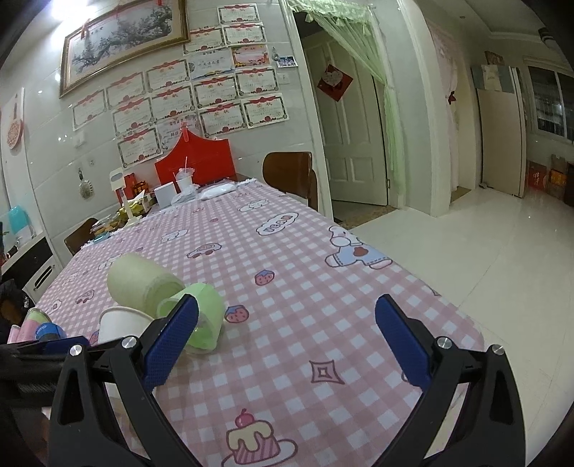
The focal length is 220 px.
> The surface at 407,323 or the surface at 335,286, farther from camera?
The surface at 335,286 is farther.
> need distance the surface at 202,172 to the surface at 308,189
About 600mm apart.
> Quick one: depth of the surface at 308,189?
It's roughly 788mm from the lens.
> What's the z-distance of the surface at 100,277 from the camera?
374mm from the camera.
> Check which of the surface at 205,285 and the surface at 202,172 is farther from the camera.
The surface at 202,172.
